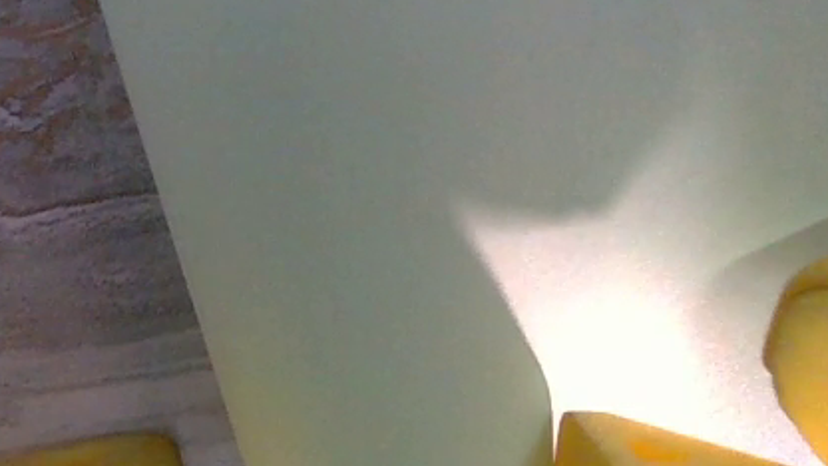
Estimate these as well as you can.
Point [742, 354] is 0.0 centimetres above the table.
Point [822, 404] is 2.3 centimetres above the table.
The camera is 7.6 centimetres above the table.
